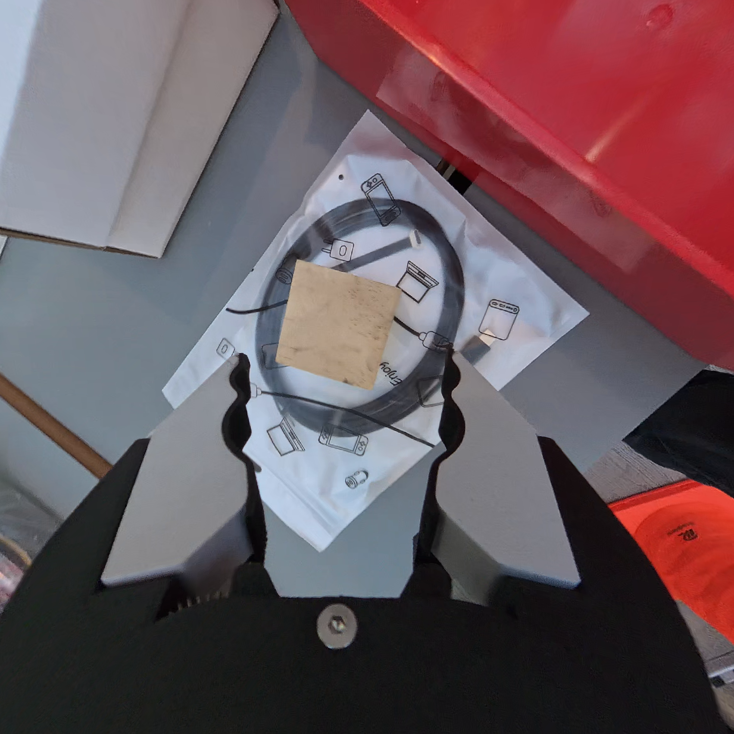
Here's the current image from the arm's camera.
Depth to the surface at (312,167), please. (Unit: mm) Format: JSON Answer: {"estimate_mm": 208}
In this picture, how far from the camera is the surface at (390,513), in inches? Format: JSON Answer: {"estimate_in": 9.2}
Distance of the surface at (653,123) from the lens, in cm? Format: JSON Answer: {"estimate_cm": 18.1}
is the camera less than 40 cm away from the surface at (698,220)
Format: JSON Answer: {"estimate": true}
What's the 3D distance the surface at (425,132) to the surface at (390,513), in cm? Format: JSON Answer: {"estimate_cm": 22.1}
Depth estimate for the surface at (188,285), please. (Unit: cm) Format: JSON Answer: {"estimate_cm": 23.0}
